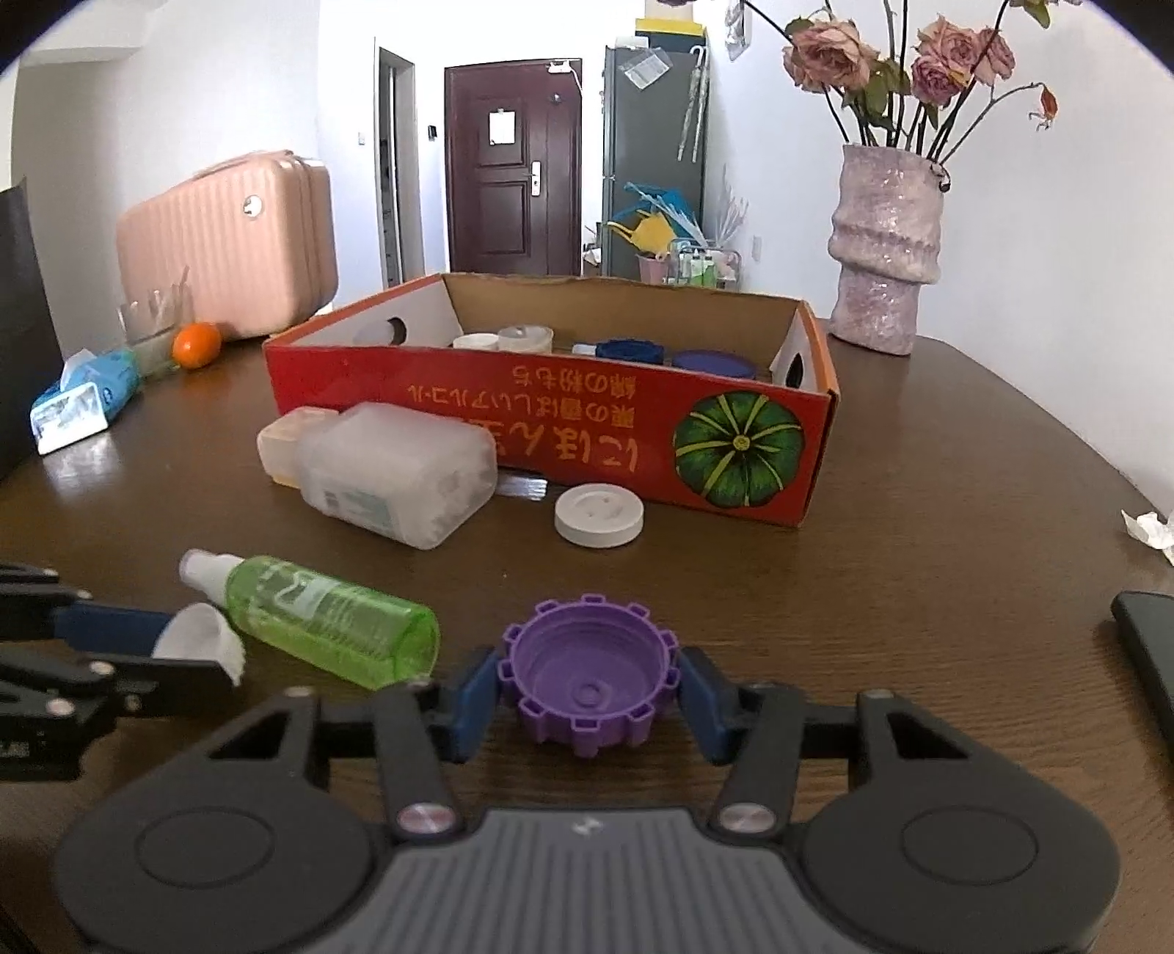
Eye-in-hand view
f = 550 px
### In a largest-first ranking, would it be wrong to place the frosted plastic container at 400,474 ahead of the white round lid?
no

### Where would you grab the pink suitcase at 228,243, its right or left side, to pull it out toward the nearest side edge of the image?
left

